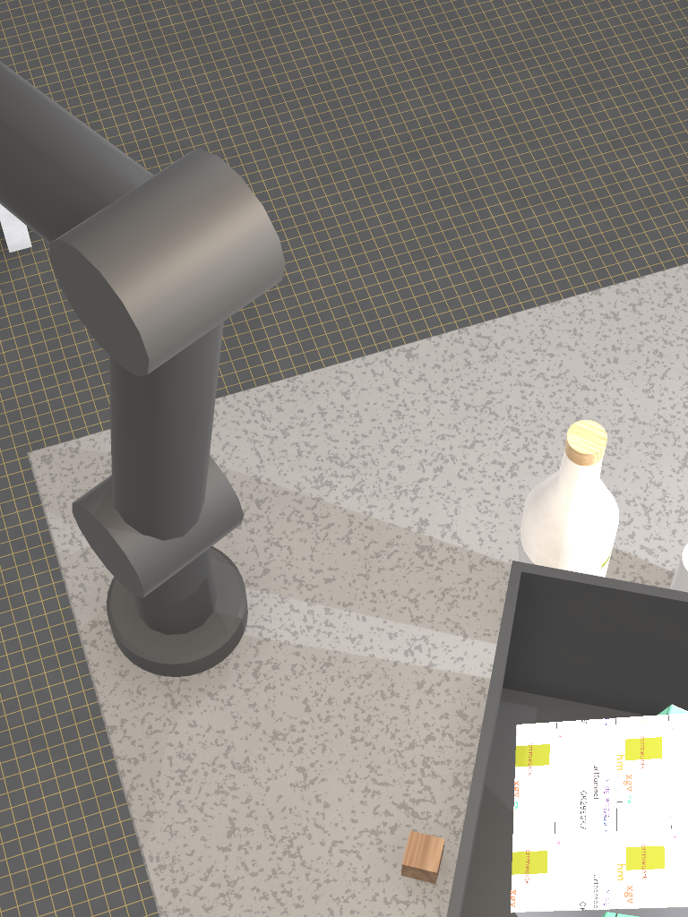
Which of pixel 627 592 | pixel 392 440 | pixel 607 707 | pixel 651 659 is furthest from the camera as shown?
pixel 392 440

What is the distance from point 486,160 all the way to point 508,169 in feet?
0.136

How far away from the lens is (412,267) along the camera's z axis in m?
2.821

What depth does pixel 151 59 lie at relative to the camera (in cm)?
307.4

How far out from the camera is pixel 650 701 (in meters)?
1.444

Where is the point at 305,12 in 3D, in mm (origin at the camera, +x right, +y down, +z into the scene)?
(-71, -817, 3131)

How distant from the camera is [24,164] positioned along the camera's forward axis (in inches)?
40.54

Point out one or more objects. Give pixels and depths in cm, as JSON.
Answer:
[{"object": "cube", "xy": [423, 857], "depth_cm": 138.0}]

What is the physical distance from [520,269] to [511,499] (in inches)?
50.55

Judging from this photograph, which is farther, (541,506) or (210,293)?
(541,506)

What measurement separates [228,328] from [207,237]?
180.5cm

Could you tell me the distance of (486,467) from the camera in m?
1.606

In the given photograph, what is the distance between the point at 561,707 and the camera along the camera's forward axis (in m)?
1.474

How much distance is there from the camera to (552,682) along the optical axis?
1454 millimetres

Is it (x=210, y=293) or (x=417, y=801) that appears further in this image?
(x=417, y=801)

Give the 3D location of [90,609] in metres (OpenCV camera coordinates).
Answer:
(-0.227, 0.135, 1.533)

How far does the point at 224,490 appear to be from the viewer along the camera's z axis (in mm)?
1346

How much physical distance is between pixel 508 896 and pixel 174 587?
37.1cm
